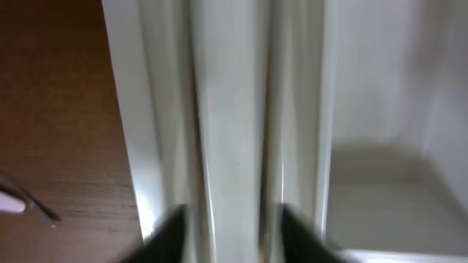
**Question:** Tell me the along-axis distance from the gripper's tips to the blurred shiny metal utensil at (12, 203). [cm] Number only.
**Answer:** 8

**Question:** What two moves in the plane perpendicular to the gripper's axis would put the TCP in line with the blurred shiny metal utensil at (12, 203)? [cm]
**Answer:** 19 to the left, 7 down

